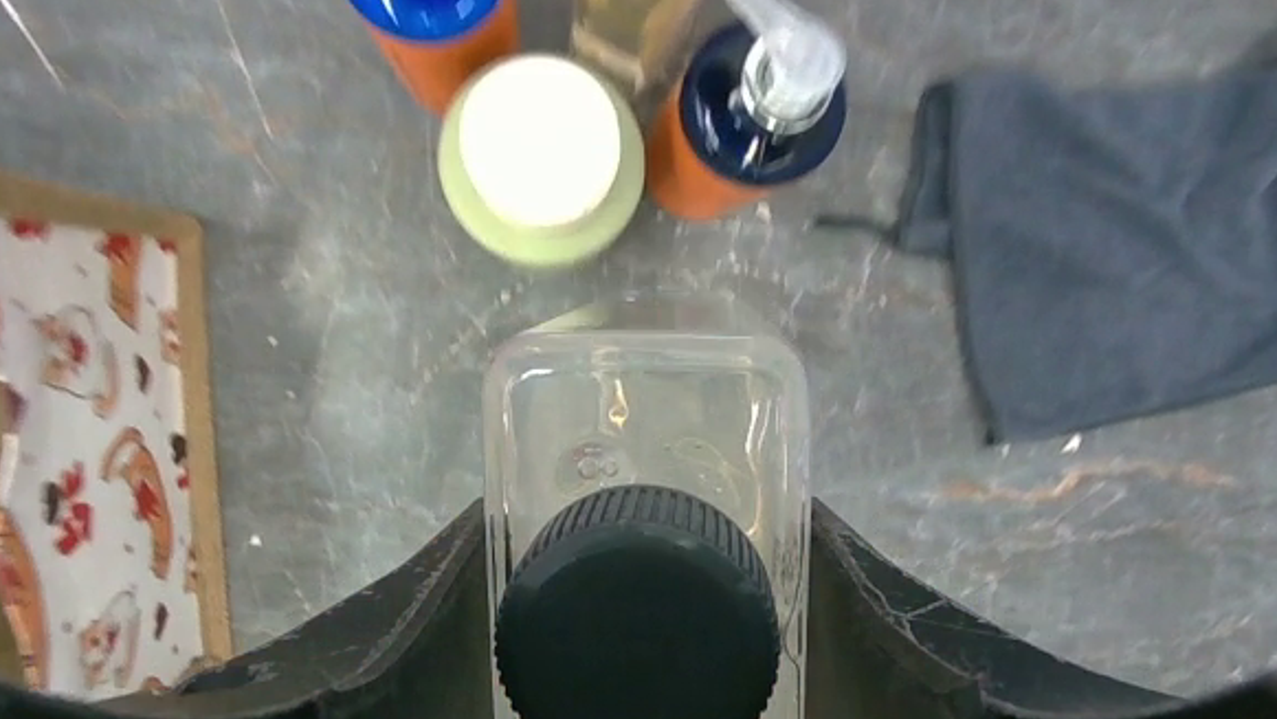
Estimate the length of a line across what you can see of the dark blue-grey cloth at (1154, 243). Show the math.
Real size ≈ 16.6 cm
Endpoints: (1125, 91), (1185, 404)
Size in pixels = √((1185 − 1125)² + (404 − 91)²) = 319 px
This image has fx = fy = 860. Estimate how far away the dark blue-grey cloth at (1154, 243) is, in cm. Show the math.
Depth = focal length × real size ÷ size in pixels = 860 × 16.6 ÷ 319 = 44.8 cm
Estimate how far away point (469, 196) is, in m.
0.27
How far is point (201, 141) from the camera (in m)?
0.38
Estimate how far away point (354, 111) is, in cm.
38.9
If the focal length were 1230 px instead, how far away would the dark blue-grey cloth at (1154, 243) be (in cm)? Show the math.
Depth = focal length × real size ÷ size in pixels = 1230 × 16.6 ÷ 319 = 64.0 cm
